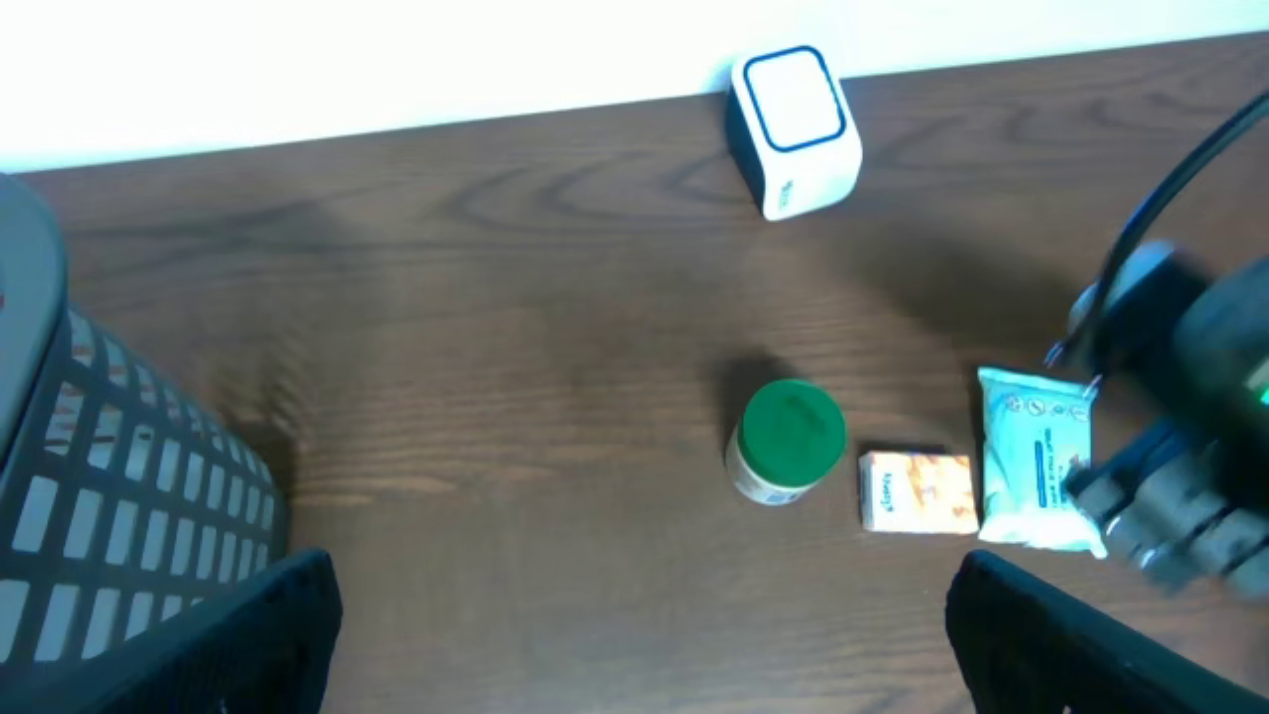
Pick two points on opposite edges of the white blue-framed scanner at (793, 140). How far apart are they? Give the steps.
Real size ≈ 13.5 cm
Edges: (765, 54), (816, 208)
Size in pixels = √((816 − 765)² + (208 − 54)²) = 162 px
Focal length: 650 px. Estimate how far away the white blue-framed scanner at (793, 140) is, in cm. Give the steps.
Depth = focal length × real size ÷ size in pixels = 650 × 13.5 ÷ 162 = 54.2 cm
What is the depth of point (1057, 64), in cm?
65.4
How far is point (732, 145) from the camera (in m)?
0.592
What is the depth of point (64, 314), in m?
0.228
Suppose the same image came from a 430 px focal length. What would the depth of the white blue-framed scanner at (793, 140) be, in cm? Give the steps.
Depth = focal length × real size ÷ size in pixels = 430 × 13.5 ÷ 162 = 35.8 cm
